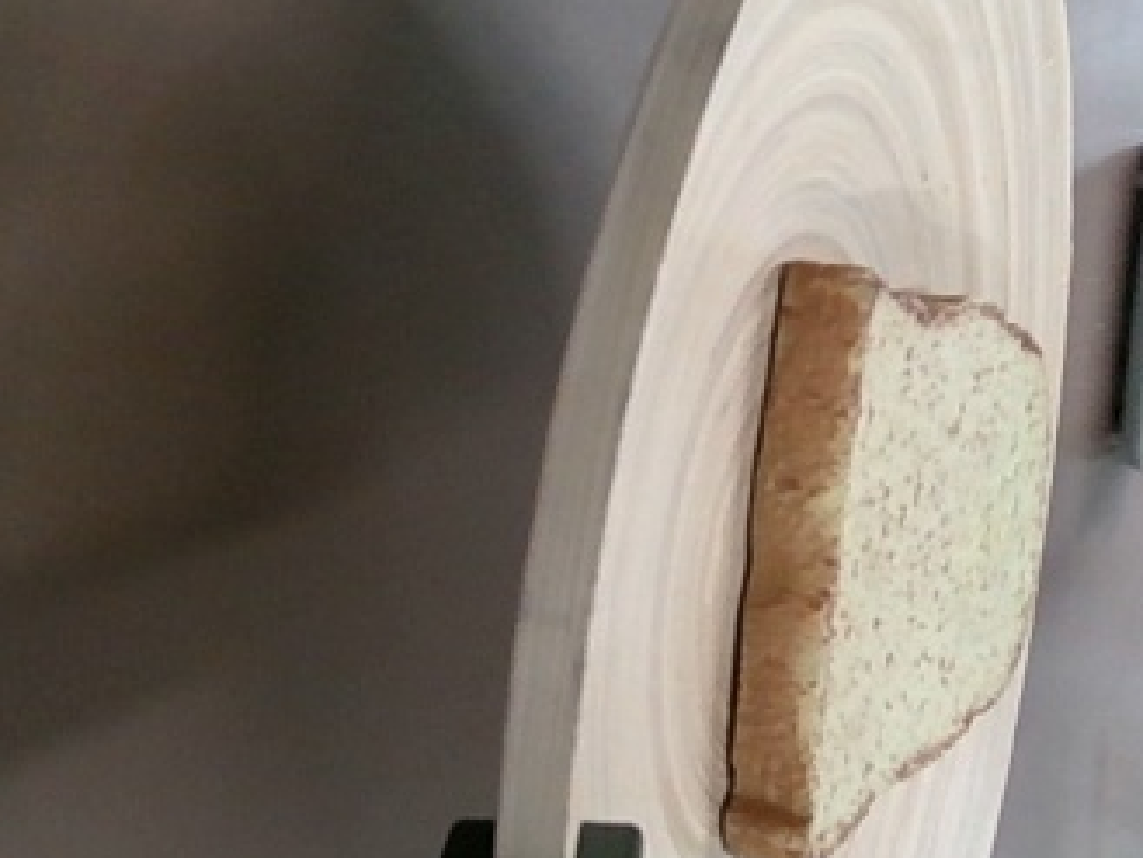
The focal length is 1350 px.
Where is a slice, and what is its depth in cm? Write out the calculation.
Position in the image: (901, 491)
Edges: (859, 816), (924, 296)
Size in the image = √((924 - 859)² + (816 - 296)²) = 524 px
Actual size ≈ 10.6 cm
Depth = focal length × actual size / size in the image = 1350 × 10.6 / 524 = 27.3 cm
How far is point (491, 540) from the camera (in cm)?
34.4
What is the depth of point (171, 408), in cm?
25.1
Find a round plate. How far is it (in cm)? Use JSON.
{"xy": [856, 99], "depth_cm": 24.8}
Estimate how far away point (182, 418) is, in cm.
25.3
